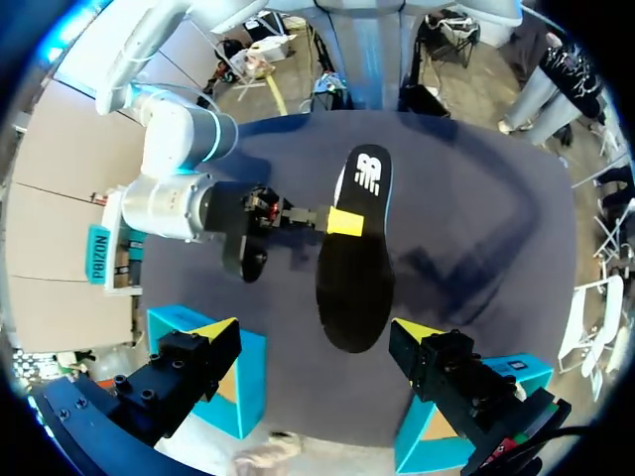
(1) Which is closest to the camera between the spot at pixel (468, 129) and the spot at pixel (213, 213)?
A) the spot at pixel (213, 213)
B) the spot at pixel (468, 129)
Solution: A
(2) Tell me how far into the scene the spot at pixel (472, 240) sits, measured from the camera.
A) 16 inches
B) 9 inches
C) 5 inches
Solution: A
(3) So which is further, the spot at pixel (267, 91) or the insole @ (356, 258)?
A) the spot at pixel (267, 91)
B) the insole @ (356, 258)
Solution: A
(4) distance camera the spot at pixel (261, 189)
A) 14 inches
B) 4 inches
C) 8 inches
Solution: C
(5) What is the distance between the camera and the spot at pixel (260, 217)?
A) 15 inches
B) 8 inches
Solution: B
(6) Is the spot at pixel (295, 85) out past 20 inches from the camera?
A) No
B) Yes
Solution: B
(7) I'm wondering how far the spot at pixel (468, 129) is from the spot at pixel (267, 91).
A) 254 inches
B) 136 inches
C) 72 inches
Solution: C
